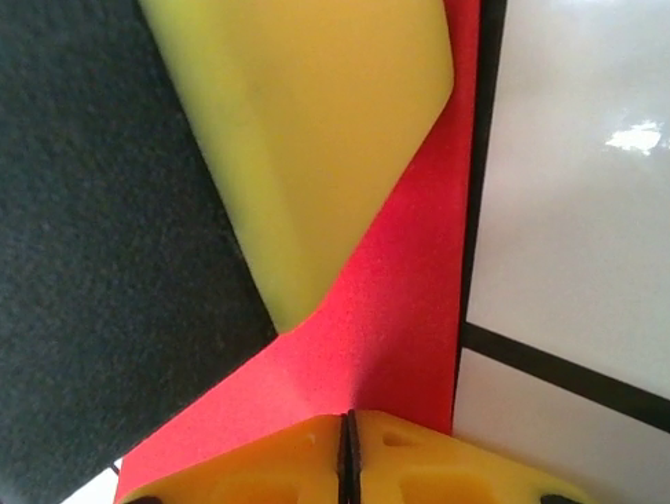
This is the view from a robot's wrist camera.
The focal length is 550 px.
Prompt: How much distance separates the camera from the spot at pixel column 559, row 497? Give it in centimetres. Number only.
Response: 6.3

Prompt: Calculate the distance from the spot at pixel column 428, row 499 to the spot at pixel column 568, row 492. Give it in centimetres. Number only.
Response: 1.7

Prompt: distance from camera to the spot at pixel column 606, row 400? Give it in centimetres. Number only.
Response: 6.6

